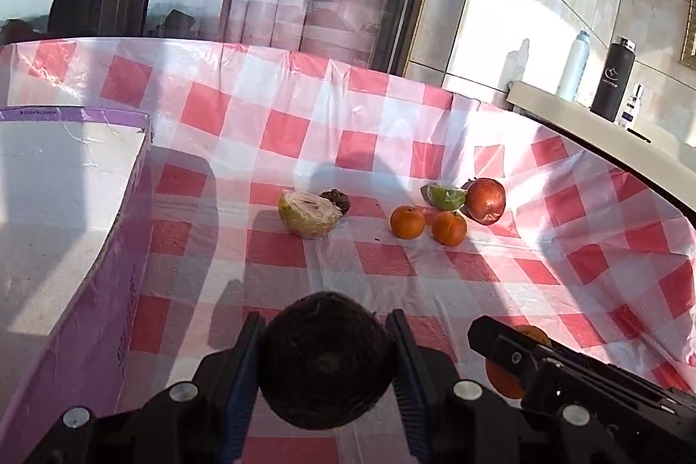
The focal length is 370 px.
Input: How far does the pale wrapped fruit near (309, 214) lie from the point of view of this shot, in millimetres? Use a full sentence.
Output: The estimated depth of the pale wrapped fruit near (309, 214) from the camera is 368 millimetres.
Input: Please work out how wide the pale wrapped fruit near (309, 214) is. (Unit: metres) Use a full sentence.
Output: Side to side, the width of the pale wrapped fruit near (309, 214) is about 0.060 metres.
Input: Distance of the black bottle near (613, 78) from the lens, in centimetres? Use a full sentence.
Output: The distance from the camera to the black bottle near (613, 78) is 57.7 centimetres.
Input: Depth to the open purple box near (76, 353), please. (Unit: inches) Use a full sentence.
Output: Along the camera's viewing axis, the open purple box near (76, 353) is 4.5 inches out.
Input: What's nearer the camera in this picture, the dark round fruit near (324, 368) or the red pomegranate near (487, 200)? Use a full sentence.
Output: Of the dark round fruit near (324, 368) and the red pomegranate near (487, 200), the one in front from the camera's view is the dark round fruit.
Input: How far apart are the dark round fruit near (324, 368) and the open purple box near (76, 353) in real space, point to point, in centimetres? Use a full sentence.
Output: The real-world distance between the dark round fruit near (324, 368) and the open purple box near (76, 353) is approximately 9.8 centimetres.
